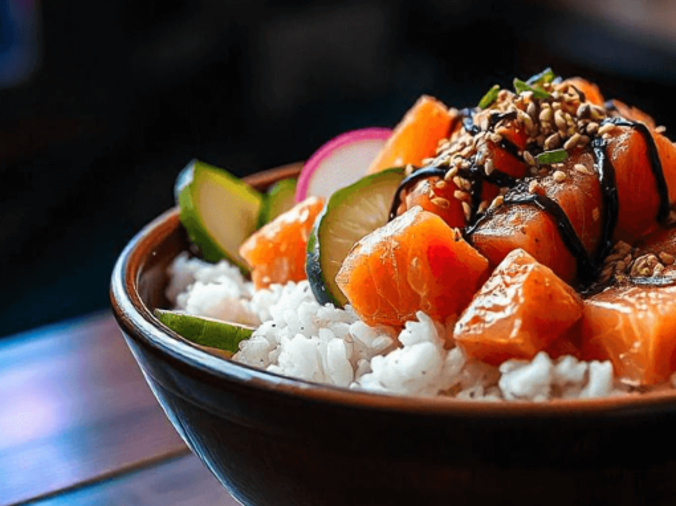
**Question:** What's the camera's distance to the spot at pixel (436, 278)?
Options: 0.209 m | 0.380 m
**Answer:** 0.380 m

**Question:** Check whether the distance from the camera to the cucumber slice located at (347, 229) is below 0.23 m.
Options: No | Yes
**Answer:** No

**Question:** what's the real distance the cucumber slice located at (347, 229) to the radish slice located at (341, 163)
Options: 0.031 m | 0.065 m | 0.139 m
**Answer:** 0.065 m

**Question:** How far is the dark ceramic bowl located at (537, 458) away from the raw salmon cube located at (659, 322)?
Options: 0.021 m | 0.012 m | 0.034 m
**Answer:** 0.034 m

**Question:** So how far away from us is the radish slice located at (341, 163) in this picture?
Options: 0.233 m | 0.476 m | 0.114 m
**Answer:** 0.476 m

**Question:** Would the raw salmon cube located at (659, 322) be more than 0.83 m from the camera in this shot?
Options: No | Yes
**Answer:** No

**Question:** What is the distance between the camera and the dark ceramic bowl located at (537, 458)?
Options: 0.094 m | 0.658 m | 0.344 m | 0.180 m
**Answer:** 0.344 m

